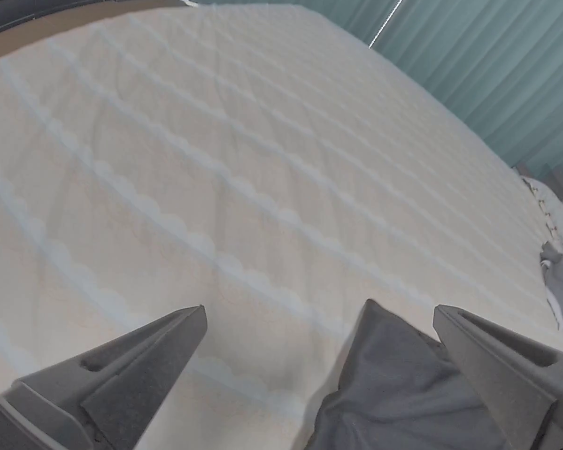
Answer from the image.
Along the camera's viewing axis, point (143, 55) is 27.9 cm out.
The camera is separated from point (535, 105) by 89.0 cm.
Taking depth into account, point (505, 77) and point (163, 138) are 174.1 cm apart.
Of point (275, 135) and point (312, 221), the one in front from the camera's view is point (312, 221).
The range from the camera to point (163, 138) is 23.4 cm.
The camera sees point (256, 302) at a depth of 19.7 cm.
